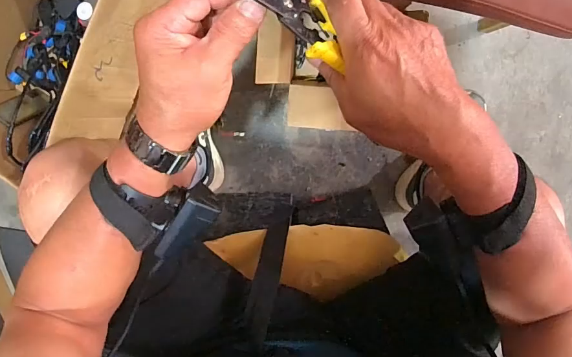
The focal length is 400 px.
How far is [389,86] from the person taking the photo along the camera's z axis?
24.9 cm

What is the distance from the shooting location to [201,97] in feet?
0.80

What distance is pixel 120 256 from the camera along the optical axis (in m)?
0.30

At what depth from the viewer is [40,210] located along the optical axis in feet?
1.07

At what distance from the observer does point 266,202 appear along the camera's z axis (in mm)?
777

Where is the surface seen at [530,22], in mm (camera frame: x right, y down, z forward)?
(233, -129, 297)

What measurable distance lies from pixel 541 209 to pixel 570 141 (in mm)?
716

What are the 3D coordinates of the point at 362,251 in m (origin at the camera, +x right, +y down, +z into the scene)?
(0.105, 0.101, 0.533)

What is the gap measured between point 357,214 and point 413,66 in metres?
0.50

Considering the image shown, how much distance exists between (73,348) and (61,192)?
0.486 ft

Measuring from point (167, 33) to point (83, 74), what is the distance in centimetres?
32.9

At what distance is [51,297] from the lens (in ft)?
0.93

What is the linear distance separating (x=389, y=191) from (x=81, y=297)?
2.084 ft

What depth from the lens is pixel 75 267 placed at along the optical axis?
0.28m

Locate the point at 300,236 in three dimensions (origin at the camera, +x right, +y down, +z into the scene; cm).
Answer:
(2.2, 8.2, 56.0)

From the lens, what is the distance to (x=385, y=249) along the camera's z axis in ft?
1.77

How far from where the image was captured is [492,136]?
254mm
